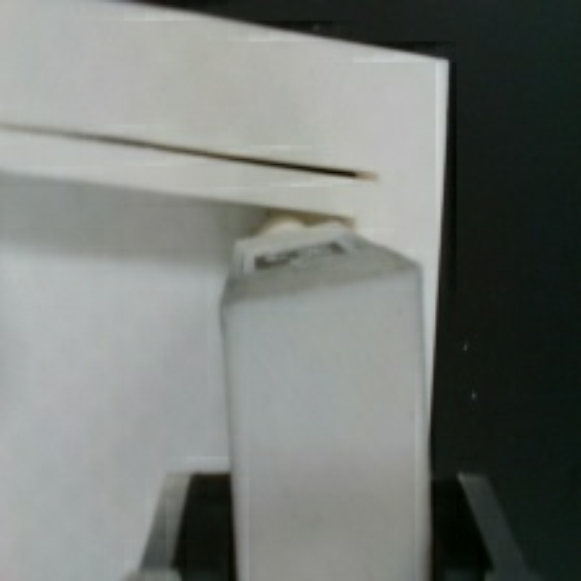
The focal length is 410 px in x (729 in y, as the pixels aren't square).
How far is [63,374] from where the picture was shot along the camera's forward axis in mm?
144

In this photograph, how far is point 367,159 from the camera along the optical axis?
12.7 centimetres

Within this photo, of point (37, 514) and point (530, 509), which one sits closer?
point (37, 514)

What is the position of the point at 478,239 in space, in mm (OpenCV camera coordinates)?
(72, -10, 161)

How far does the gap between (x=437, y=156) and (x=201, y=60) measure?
0.074 meters

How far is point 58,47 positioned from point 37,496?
9.0cm

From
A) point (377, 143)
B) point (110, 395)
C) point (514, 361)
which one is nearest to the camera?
point (377, 143)

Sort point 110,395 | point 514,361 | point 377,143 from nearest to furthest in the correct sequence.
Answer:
point 377,143 < point 110,395 < point 514,361

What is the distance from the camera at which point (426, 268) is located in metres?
0.131

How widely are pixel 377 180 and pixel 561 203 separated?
0.290ft

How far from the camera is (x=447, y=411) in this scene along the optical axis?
16.6cm

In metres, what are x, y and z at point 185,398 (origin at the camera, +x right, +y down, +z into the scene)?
(-0.040, 0.023, 0.151)

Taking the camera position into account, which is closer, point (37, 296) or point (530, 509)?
point (37, 296)

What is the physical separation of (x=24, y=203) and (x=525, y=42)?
7.21 inches

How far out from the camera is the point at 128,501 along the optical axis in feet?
0.496

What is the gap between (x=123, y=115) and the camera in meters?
0.118

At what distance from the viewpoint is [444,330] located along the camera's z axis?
0.535ft

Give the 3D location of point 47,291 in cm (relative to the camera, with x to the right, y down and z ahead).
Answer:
(-8.5, 0.1, 14.1)

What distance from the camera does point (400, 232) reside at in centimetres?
13.0

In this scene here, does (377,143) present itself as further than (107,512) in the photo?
No

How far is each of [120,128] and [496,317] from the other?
14.3 centimetres

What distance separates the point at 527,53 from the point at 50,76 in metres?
0.164

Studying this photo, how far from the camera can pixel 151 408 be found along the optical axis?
0.149m
